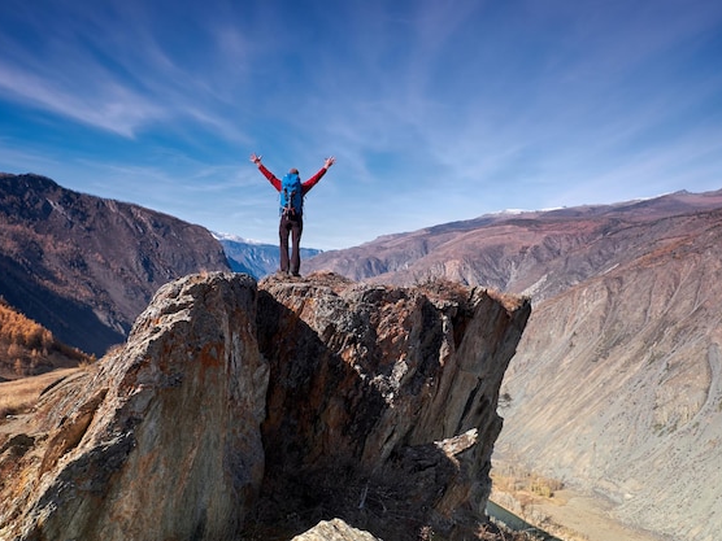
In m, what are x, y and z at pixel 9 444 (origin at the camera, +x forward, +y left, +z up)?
(8.13, 6.02, -2.99)

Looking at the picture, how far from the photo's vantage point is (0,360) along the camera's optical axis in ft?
143

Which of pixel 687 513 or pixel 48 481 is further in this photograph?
pixel 687 513

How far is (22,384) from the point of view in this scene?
75.7ft

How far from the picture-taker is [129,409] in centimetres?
574

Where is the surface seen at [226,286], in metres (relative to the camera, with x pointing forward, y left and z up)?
(8.05, 2.26, -0.27)

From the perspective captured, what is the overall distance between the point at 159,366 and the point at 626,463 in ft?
167

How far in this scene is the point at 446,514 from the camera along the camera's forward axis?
9316 mm

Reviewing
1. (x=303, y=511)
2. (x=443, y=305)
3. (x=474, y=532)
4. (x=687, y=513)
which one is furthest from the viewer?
(x=687, y=513)

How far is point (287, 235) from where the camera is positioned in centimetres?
1143

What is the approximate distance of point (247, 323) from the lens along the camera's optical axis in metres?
8.55

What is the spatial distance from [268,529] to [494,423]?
13.1m

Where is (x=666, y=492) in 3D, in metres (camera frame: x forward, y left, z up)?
(39.51, -24.68, -17.96)

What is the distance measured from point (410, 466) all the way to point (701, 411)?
47.3 metres

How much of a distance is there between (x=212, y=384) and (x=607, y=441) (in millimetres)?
52304

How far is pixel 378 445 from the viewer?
31.4 ft

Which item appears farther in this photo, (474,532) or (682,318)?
(682,318)

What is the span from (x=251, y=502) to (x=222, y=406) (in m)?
1.84

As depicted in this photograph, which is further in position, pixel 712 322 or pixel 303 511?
pixel 712 322

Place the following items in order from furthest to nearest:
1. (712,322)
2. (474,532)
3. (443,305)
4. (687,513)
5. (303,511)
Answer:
(712,322) > (687,513) > (443,305) > (474,532) > (303,511)

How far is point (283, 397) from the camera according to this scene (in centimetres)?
946

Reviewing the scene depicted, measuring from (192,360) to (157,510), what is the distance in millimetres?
1856

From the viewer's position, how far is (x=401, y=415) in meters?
10.0
